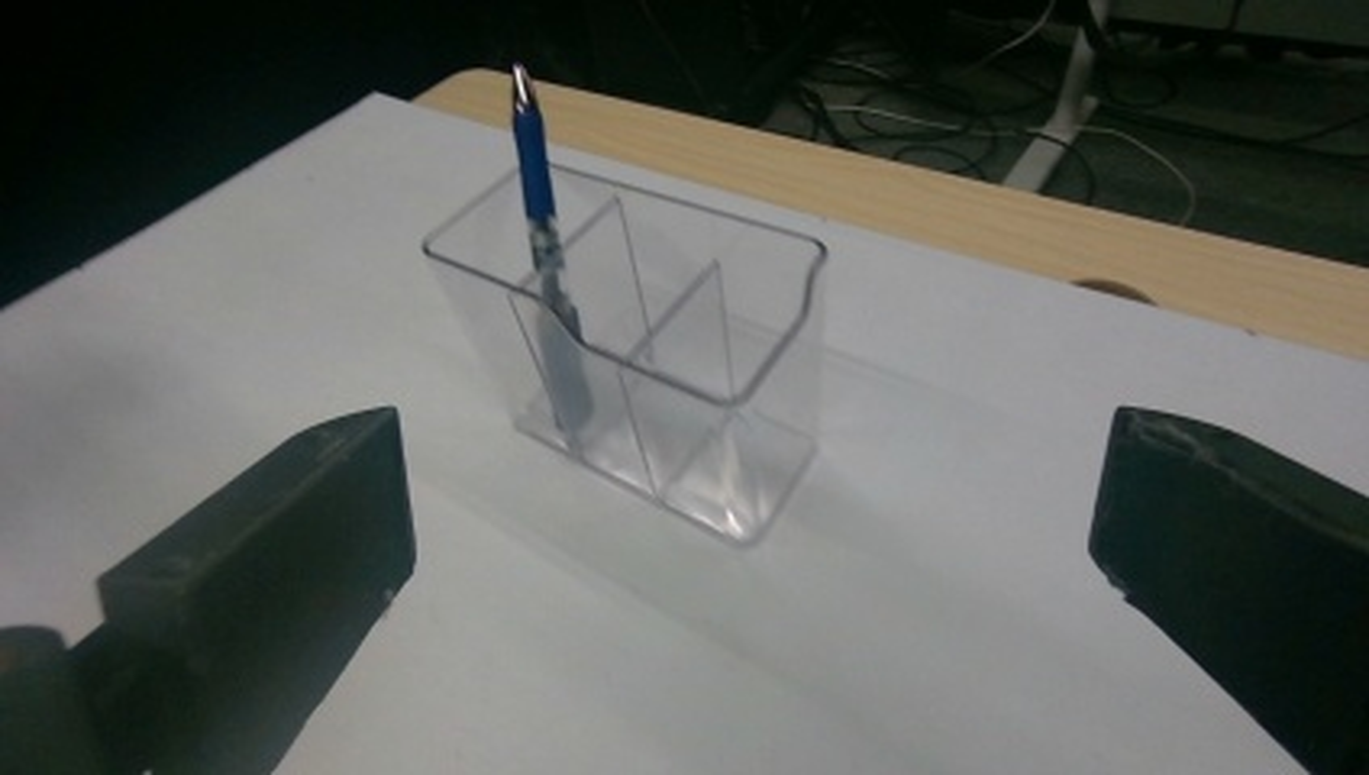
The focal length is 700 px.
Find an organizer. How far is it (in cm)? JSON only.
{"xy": [666, 395], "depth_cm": 20.8}
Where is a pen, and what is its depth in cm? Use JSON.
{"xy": [563, 369], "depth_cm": 24.1}
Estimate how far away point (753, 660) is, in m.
0.237
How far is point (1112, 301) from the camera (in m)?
0.321
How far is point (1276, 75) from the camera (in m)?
1.576
